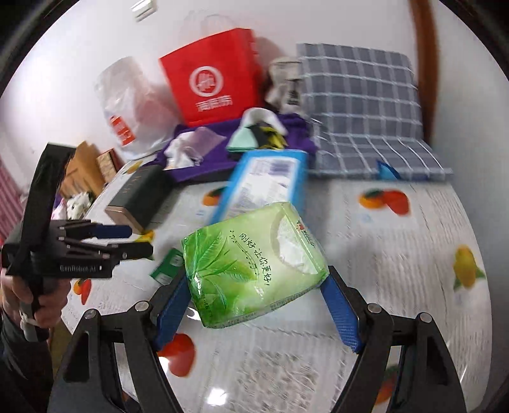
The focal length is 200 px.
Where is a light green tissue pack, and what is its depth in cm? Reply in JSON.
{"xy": [254, 264], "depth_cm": 9.9}
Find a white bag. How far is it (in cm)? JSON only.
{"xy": [127, 107], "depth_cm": 37.7}
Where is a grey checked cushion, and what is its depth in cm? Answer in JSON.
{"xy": [359, 105], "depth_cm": 31.0}
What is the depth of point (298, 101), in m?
0.387
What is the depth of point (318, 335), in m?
0.157
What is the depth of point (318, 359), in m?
0.140
